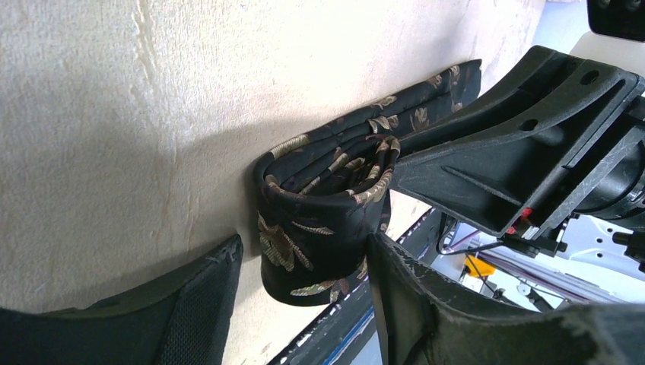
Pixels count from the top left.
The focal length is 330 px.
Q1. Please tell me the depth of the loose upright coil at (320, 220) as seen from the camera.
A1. approx. 12.4 cm

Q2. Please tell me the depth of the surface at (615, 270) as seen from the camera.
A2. approx. 40.8 cm

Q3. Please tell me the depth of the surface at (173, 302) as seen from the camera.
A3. approx. 7.9 cm

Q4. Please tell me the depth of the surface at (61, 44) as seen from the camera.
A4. approx. 7.7 cm

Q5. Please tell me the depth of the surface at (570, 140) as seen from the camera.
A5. approx. 16.4 cm

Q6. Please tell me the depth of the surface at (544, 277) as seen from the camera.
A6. approx. 73.4 cm

